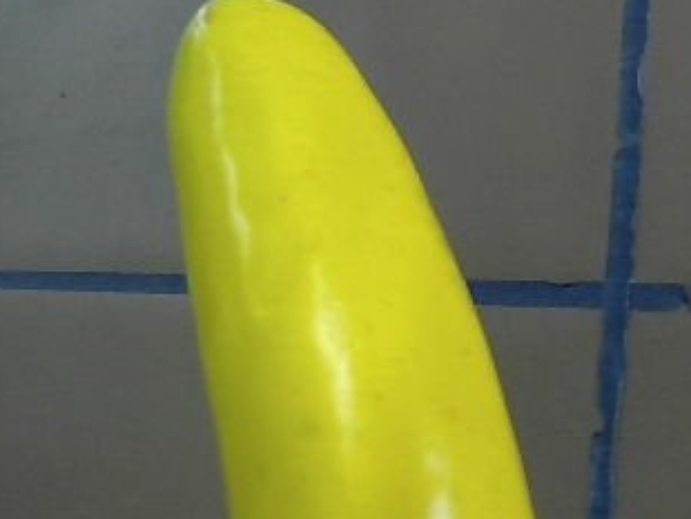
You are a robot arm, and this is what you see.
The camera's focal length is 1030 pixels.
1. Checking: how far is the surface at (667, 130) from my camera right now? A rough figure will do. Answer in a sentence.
The range from the camera to the surface at (667, 130) is 39 cm.
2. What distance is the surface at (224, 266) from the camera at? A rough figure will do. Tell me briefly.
The depth of the surface at (224, 266) is 14 cm.
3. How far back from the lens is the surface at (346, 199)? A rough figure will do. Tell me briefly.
The surface at (346, 199) is at a depth of 14 cm.
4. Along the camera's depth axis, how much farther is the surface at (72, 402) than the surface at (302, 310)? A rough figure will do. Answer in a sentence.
Relative to the camera, the surface at (72, 402) is deeper than the surface at (302, 310) by 36 cm.
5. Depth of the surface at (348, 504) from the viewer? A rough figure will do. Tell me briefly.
The surface at (348, 504) is at a depth of 12 cm.
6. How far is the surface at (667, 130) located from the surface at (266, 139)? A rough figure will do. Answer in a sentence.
The distance of the surface at (667, 130) from the surface at (266, 139) is about 28 cm.
